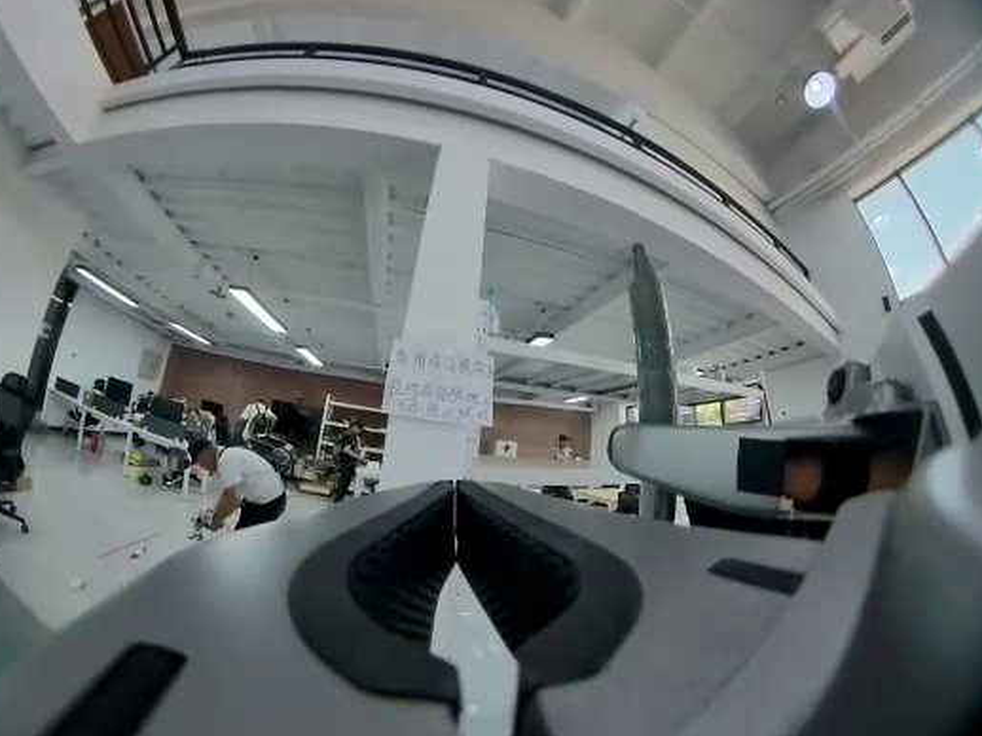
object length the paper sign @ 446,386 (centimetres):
28.6
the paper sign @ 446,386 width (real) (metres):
0.196
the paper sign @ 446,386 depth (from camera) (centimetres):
75.3
